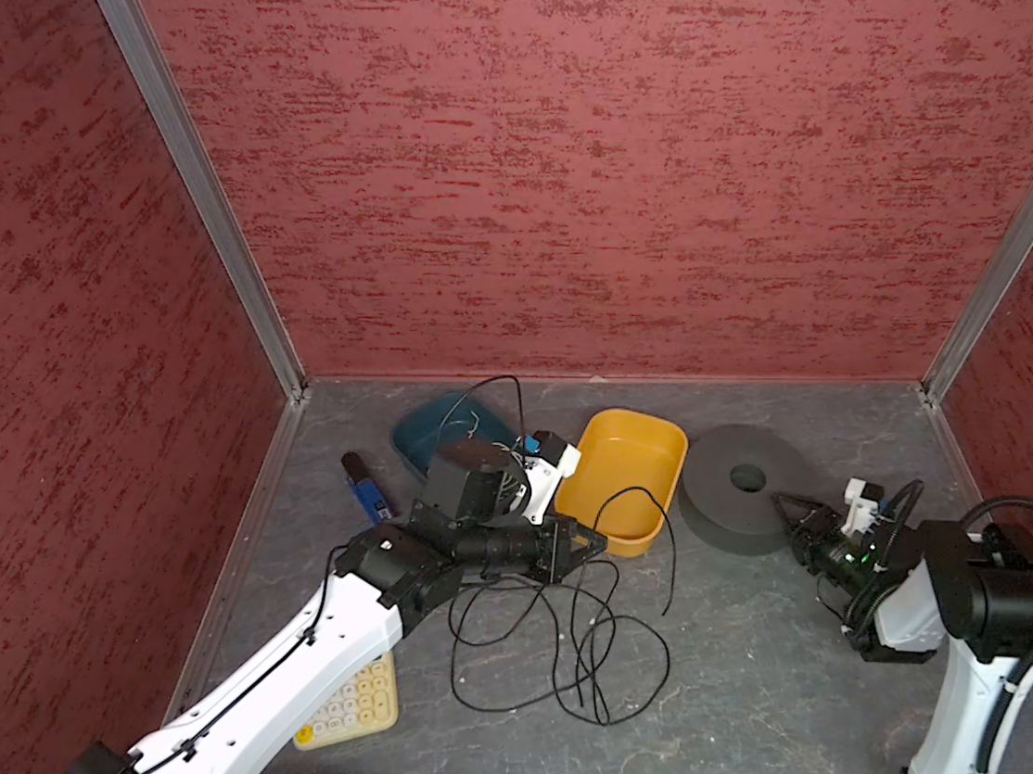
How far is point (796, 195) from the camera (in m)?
0.971
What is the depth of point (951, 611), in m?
0.590
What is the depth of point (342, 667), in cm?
49.6
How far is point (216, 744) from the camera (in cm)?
42.5
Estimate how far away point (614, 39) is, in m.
0.811
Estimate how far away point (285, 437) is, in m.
1.213
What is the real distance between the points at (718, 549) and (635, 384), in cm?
37.6
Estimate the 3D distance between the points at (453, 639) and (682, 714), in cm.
32.1
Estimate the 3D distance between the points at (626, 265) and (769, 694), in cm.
66.3
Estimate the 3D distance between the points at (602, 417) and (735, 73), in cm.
52.3
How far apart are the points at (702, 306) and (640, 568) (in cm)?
45.5
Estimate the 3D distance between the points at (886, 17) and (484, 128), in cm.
50.9
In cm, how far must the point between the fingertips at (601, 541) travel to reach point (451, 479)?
22.8
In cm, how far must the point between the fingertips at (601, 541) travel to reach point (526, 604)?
27.4
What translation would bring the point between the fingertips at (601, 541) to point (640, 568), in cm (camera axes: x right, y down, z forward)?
6.3, 7.7, 25.7
